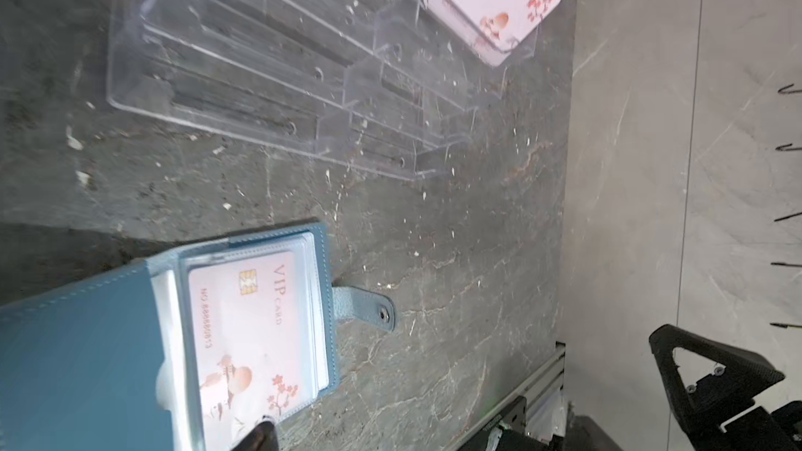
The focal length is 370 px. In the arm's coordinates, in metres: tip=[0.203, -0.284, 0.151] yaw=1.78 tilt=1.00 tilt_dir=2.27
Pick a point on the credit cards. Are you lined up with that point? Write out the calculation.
Credit cards: at (252, 343)
Spot straight below the gripper: (191, 342)
Error right in the picture ≈ 0.029 m
Error up in the picture ≈ -0.008 m
Picture right, in the arm's axes = (cos(yaw), sin(yaw)) = (cos(1.78), sin(1.78)) = (-0.208, 0.978)
Picture up, in the arm's axes = (-sin(yaw), cos(yaw)) = (-0.978, -0.208)
Move = error right * picture right + error up * picture up = 0.029 * (-0.208, 0.978) + (-0.008) * (-0.978, -0.208) = (0.002, 0.030) m
New position = tip + move = (0.203, -0.284) + (0.002, 0.030) = (0.205, -0.254) m
Distance to move = sqrt(0.002^2 + 0.030^2) = 0.030 m
Lined up (within 0.02 m)? 0.030 >= 0.02, so no
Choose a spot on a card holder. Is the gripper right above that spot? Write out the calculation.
Card holder: at (69, 389)
Spot straight below the gripper: (191, 342)
Error right in the picture ≈ -0.042 m
Error up in the picture ≈ -0.003 m
Picture right, in the arm's axes = (cos(yaw), sin(yaw)) = (cos(1.78), sin(1.78)) = (-0.208, 0.978)
Picture up, in the arm's axes = (-sin(yaw), cos(yaw)) = (-0.978, -0.208)
Move = error right * picture right + error up * picture up = -0.042 * (-0.208, 0.978) + (-0.003) * (-0.978, -0.208) = (0.012, -0.040) m
New position = tip + move = (0.203, -0.284) + (0.012, -0.040) = (0.215, -0.324) m
Distance to move = sqrt(0.012^2 + (-0.040)^2) = 0.042 m
Lined up (within 0.02 m)? 0.042 >= 0.02, so no
